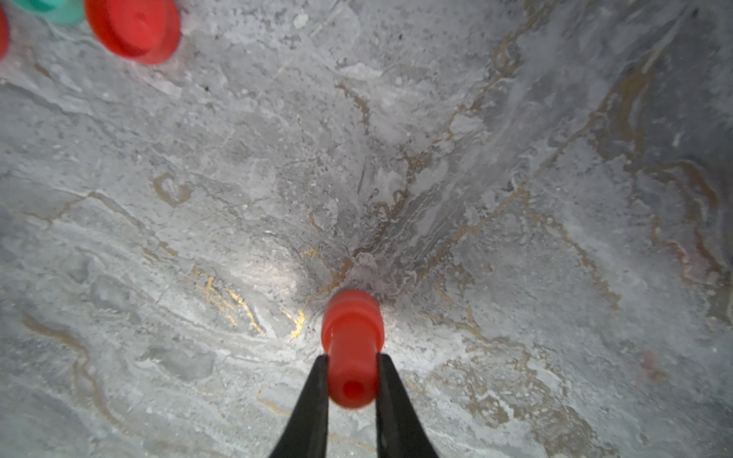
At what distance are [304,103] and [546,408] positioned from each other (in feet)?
0.581

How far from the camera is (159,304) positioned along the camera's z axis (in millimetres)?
114

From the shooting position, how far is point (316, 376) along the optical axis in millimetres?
81

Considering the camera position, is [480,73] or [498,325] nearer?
[480,73]

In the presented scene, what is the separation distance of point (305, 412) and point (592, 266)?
5.03 inches

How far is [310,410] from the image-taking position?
0.223 ft

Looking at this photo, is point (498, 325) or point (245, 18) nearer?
point (245, 18)

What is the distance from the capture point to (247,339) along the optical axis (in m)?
0.119

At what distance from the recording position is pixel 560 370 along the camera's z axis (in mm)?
125

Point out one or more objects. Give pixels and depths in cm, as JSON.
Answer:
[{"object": "round red plastic cap", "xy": [132, 29], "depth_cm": 8.7}, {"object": "grey marble tabletop", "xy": [515, 159], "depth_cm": 10.0}, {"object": "small red plastic stamp", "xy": [353, 324], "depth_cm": 9.6}]

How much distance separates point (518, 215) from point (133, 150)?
0.154 m

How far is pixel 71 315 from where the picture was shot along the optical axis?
114mm

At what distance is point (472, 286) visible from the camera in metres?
0.113

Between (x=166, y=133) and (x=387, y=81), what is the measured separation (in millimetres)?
84

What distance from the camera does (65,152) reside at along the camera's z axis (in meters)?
0.098

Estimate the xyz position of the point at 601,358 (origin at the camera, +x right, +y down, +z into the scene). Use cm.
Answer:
(11.9, 6.0, 12.3)

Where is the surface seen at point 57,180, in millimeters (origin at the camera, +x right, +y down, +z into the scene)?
(-116, -16, 100)
